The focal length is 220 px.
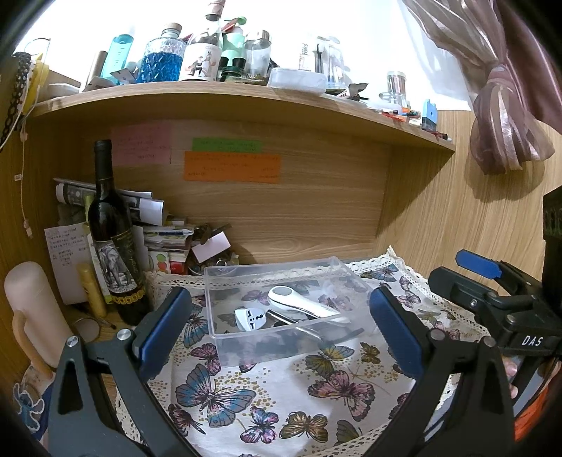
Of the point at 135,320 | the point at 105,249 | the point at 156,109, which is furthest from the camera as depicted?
the point at 135,320

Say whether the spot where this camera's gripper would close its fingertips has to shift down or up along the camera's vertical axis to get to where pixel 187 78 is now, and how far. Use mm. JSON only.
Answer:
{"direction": "up", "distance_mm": 215}

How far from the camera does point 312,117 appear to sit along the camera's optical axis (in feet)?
0.992

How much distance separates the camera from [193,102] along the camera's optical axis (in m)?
0.229

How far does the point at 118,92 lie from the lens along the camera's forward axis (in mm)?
154

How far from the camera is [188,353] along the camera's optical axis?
246 millimetres

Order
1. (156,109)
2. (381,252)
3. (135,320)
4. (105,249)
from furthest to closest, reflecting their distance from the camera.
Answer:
(381,252), (135,320), (156,109), (105,249)

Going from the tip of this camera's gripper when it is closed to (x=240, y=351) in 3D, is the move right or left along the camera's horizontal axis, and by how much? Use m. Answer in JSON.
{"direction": "left", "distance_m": 0.049}

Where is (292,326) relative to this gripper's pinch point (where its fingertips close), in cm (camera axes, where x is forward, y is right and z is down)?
(11.0, 1.5, 8.6)

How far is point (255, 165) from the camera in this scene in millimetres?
445

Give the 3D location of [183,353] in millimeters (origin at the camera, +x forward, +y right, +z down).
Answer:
(245, -138, 179)

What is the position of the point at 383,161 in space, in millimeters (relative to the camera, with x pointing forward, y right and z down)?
(533, 285, -182)

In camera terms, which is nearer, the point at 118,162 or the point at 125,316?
the point at 125,316

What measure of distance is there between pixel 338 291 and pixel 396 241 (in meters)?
0.248

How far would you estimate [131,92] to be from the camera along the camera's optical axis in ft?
0.525

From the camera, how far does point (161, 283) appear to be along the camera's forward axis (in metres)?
0.341

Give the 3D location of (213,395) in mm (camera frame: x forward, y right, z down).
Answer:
(193, -82, 204)

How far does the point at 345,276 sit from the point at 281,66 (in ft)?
1.516

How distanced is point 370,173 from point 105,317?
691 millimetres

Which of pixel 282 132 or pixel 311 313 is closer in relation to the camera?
pixel 311 313

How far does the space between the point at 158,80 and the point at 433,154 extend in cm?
54.4

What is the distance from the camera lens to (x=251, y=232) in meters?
0.496

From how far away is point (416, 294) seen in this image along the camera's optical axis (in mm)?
423

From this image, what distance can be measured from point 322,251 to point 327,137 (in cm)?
29.6

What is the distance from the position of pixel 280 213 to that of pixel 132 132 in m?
0.385

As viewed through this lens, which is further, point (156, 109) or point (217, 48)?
point (156, 109)

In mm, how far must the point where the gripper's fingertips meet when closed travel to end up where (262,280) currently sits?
327
